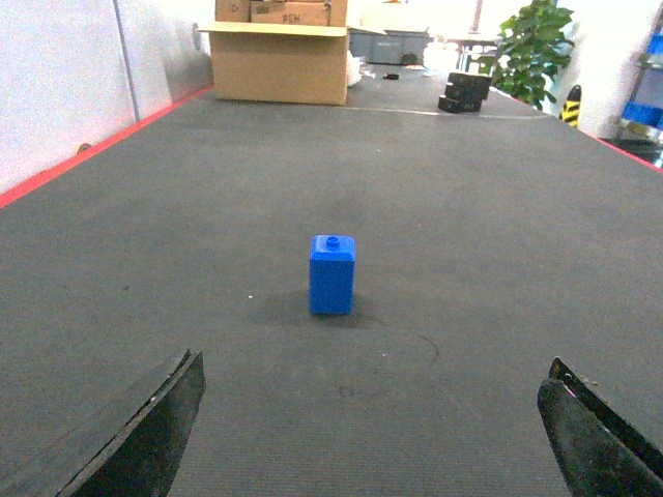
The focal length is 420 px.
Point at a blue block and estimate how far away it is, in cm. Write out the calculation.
Position in the image: (334, 275)
Endpoints: (332, 235), (332, 314)
Apparent size = 314 - 235 = 79 px
Real size: about 8.4 cm
Distance from the camera = focal length * real size / apparent size = 420 * 8.4 / 79 = 44.7 cm
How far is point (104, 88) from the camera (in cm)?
101.9
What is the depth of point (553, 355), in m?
0.41
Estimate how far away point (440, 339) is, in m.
0.42
